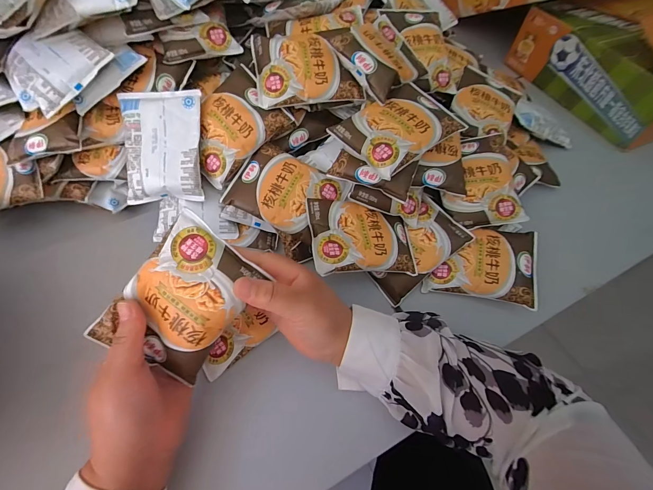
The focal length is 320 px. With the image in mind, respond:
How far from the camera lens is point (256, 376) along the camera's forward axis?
352mm

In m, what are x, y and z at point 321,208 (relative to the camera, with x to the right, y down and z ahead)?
(-0.006, -0.044, 0.378)

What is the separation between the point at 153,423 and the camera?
0.25m

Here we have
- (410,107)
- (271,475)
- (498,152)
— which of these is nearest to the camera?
(271,475)

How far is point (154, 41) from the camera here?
0.40m

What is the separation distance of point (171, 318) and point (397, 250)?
0.25 m

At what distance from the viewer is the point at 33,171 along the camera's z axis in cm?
39.1

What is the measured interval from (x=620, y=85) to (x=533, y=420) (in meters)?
0.56

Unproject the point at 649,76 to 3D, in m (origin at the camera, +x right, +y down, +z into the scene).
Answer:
(0.492, -0.257, 0.480)

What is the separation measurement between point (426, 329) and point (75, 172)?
1.539 ft

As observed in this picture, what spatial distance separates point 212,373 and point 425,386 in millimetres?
216

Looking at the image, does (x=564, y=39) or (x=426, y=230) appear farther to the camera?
(x=564, y=39)

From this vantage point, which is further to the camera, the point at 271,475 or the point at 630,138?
the point at 630,138

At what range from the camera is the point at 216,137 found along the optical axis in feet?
1.26

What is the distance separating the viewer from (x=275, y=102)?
0.38m

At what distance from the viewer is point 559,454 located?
0.817ft

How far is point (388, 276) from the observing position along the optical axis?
398 millimetres

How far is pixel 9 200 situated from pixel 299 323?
405mm

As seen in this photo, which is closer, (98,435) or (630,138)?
(98,435)

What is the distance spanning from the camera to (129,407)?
23.6 centimetres

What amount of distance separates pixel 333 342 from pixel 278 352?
4.23 inches

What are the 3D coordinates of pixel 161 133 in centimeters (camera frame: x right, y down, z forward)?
(-19.6, -13.3, 37.5)

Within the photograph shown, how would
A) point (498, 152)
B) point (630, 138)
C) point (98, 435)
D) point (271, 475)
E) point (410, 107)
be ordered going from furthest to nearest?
point (630, 138) → point (498, 152) → point (410, 107) → point (271, 475) → point (98, 435)
